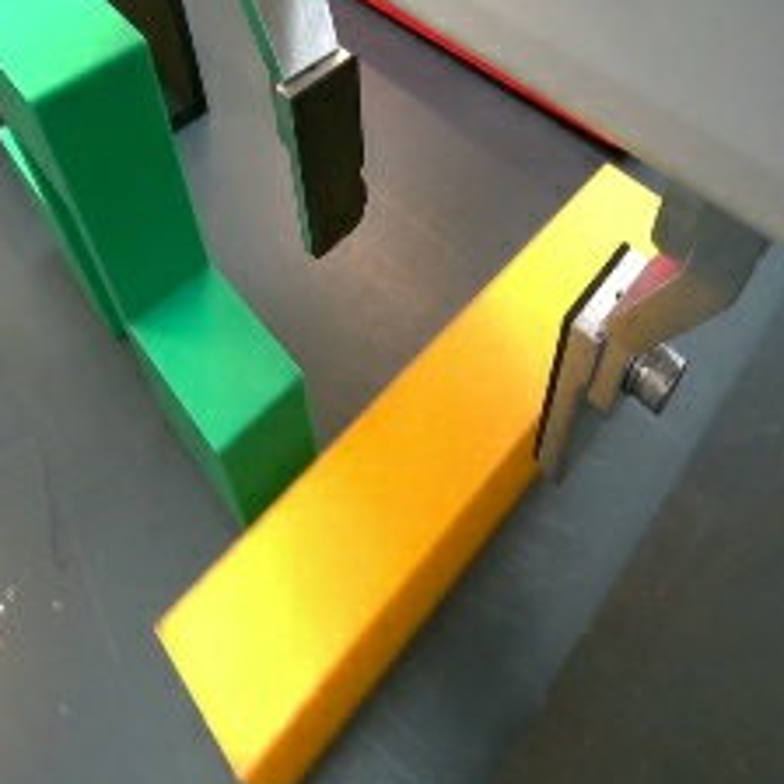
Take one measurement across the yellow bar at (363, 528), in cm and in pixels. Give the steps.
Physical size ~ 19.5 cm
Endpoints: (211, 726), (630, 184)
Size in the image = sqrt((630 - 211)**2 + (726 - 184)**2) = 685 px
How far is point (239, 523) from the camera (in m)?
0.181
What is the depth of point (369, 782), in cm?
15.3
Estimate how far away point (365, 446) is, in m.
0.157
